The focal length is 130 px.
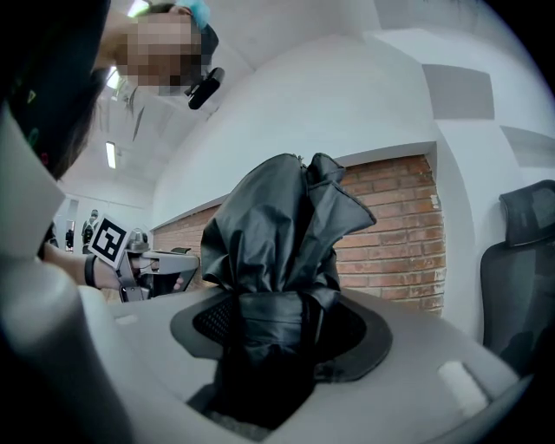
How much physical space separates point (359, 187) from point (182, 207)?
162.8cm

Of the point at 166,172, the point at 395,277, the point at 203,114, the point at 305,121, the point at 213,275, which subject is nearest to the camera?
the point at 213,275

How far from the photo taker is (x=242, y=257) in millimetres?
80

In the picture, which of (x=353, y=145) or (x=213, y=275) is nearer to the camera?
(x=213, y=275)

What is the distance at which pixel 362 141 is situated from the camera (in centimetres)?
42.1

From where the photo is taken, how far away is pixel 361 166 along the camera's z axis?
538 millimetres

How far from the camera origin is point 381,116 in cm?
37.3

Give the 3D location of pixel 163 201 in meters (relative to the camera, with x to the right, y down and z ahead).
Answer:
(-2.118, -0.326, 1.901)

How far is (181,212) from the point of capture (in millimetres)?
1257

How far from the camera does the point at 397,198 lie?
44.2cm

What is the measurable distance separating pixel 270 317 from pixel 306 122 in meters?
0.750

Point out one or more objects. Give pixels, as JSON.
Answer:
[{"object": "umbrella", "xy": [272, 260]}]

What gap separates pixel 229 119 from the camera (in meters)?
1.007

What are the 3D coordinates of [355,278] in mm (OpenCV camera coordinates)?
(333, 260, 493)

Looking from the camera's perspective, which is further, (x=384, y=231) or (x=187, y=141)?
(x=187, y=141)

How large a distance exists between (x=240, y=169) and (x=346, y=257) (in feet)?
2.516

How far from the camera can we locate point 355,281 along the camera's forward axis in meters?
0.492

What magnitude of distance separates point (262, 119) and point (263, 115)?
35 millimetres
